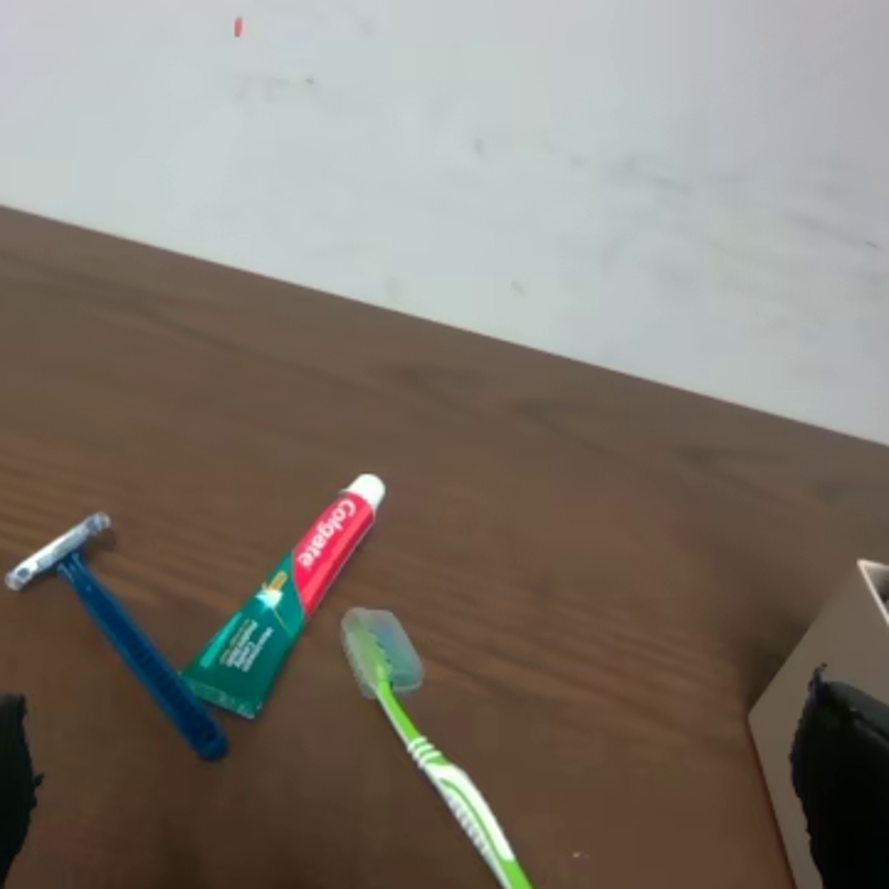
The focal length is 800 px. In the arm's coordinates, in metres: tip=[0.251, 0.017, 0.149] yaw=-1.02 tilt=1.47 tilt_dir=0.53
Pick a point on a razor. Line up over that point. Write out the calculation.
Razor: pixel (129, 633)
Going straight down, the gripper lands: below the picture
Offset right in the picture ≈ -0.061 m
Offset up in the picture ≈ 0.150 m
Picture right, in the arm's axes = (cos(yaw), sin(yaw)) = (cos(-1.02), sin(-1.02)) = (0.523, -0.852)
Picture up, in the arm's axes = (-sin(yaw), cos(yaw)) = (0.852, 0.523)
Move = offset right · picture right + offset up · picture up = -0.061 · (0.523, -0.852) + 0.150 · (0.852, 0.523) = (0.096, 0.130) m
Target = tip + move = (0.251, 0.017) + (0.096, 0.130) = (0.347, 0.147) m
Distance to move = √(0.096² + 0.130²) = 0.162 m
Lined up before the move (within 0.02 m)? 0.162 ≥ 0.02, so no
